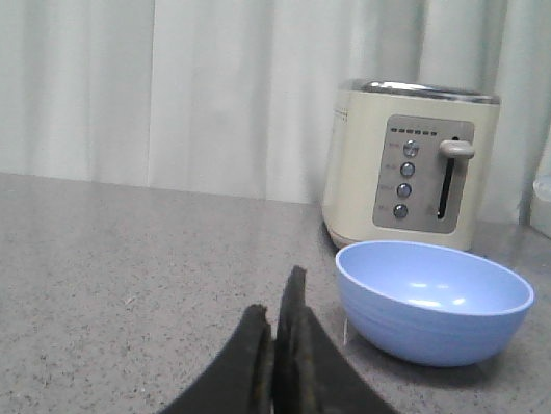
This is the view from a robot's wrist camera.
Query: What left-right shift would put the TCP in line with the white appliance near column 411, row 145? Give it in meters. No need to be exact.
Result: 0.13 meters right.
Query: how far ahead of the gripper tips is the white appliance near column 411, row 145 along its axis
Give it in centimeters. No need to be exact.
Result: Approx. 38 centimeters.
